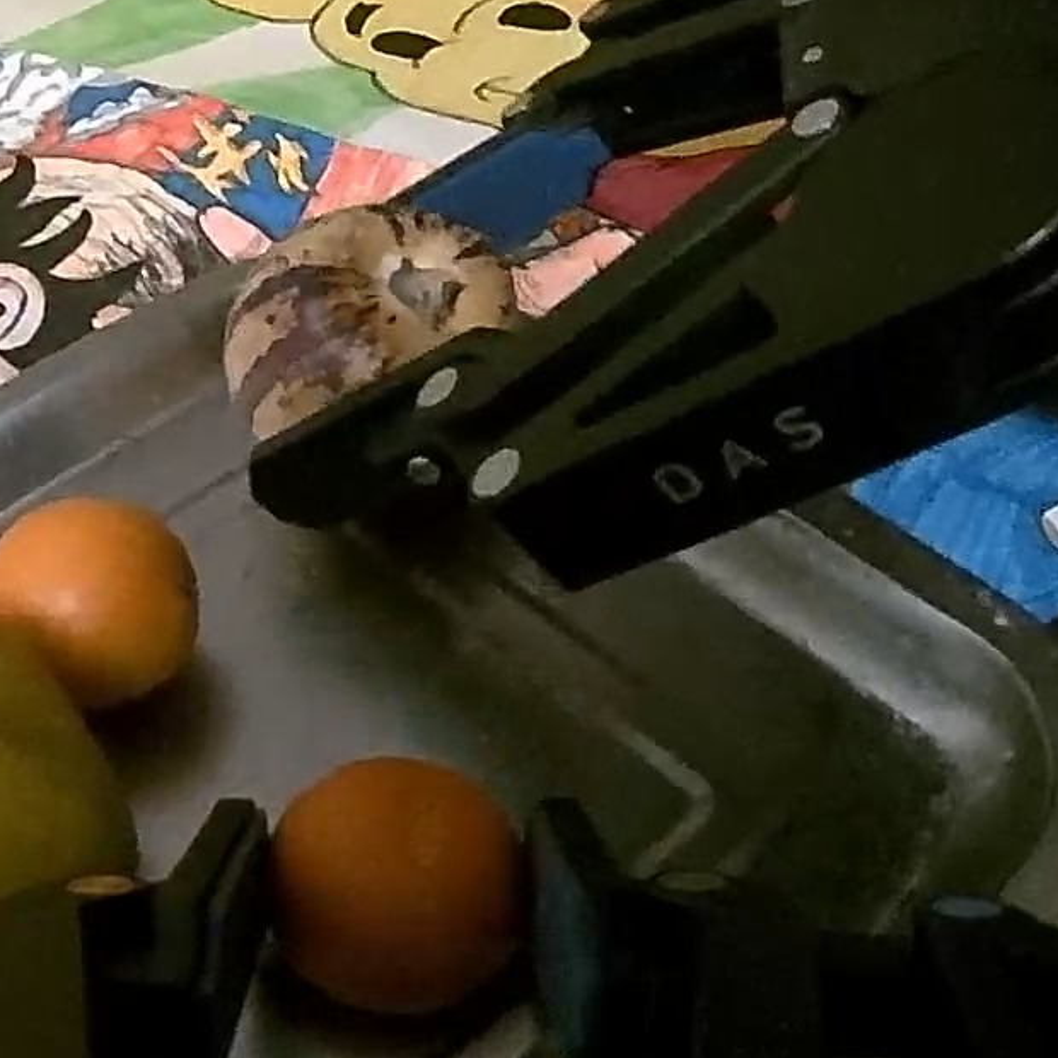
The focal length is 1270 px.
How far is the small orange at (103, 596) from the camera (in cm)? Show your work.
Physical size ~ 3.5 cm
Edge pixels: (19, 517), (180, 670)
Apparent size = sqrt((180 - 19)**2 + (670 - 517)**2) = 222 px
Distance from the camera = focal length * physical size / apparent size = 1270 * 3.5 / 222 = 20.0 cm
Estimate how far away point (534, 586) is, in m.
0.216
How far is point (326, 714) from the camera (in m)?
0.201
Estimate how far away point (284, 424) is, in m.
0.205
